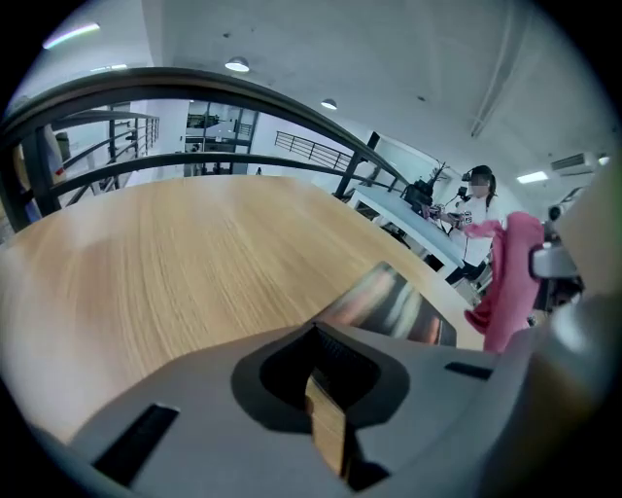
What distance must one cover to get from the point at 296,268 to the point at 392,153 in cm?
612.1

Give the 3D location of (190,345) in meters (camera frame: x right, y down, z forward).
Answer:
(-0.091, 0.072, 0.081)

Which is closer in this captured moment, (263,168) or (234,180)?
(234,180)

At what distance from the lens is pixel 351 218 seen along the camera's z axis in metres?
0.38

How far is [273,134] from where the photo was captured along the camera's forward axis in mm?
4988

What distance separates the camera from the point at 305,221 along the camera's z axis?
0.28m

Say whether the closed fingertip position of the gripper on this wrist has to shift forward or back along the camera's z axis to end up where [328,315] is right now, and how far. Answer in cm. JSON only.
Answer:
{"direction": "forward", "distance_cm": 3.5}

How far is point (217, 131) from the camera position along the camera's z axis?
3.79 metres

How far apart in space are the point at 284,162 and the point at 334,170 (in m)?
0.39

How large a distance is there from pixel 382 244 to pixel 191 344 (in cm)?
36.5

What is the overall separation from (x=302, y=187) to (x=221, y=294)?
0.41 m

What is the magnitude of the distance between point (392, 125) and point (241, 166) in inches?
224.86

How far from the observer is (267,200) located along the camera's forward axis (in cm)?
29.4

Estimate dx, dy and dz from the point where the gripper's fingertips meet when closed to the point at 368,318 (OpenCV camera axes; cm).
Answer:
(6.1, 2.7, 4.7)

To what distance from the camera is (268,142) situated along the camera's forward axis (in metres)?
5.15

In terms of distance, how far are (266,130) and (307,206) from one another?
6693 millimetres

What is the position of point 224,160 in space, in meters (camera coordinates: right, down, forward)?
(-0.277, -0.290, 0.394)

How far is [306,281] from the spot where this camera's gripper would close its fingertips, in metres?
0.07

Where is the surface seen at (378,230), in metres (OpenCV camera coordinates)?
(0.192, -0.058, 0.391)

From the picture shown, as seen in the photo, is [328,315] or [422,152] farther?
[422,152]

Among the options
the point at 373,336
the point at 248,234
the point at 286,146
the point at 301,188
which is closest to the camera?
the point at 373,336

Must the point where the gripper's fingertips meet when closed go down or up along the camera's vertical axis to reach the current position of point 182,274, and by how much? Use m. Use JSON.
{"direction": "up", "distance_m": 0.029}

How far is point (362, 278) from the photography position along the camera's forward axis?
0.21m

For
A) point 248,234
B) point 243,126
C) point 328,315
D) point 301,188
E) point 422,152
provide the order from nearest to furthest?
1. point 328,315
2. point 248,234
3. point 301,188
4. point 422,152
5. point 243,126

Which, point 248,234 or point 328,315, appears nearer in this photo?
point 328,315

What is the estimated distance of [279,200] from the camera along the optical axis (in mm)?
311

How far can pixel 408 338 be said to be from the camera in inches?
5.84
